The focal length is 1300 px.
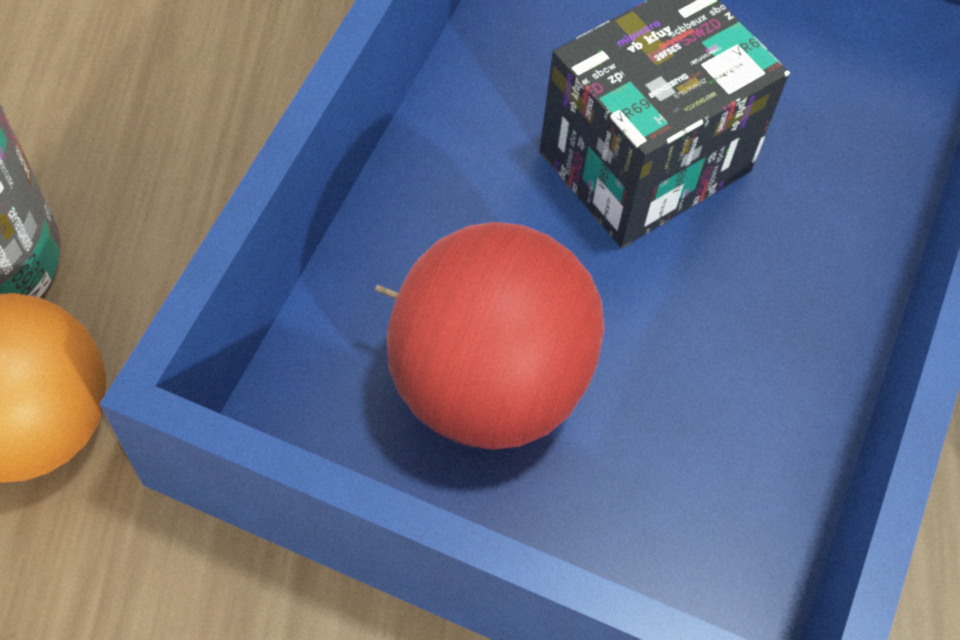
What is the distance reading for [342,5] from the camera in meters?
0.61

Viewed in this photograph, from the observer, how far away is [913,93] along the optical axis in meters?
0.59

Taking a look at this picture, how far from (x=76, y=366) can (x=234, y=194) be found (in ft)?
0.27

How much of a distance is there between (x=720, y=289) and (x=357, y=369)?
0.15 metres

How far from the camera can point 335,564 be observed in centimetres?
47.4

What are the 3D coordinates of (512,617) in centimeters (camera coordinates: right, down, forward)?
(1.1, 10.0, 43.6)

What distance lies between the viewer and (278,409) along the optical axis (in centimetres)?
50.7

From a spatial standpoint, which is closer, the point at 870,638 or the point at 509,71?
the point at 870,638

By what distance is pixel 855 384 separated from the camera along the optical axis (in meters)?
0.52

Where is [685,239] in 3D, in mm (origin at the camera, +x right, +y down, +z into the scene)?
(87, -34, 551)

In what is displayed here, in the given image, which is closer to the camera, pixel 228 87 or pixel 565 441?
pixel 565 441

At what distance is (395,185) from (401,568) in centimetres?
18.4

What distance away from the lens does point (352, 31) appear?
0.51m

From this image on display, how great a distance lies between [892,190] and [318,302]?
253mm

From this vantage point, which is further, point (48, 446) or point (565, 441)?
point (565, 441)

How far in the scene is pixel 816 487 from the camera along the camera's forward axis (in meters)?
0.50

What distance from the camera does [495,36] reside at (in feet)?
1.97
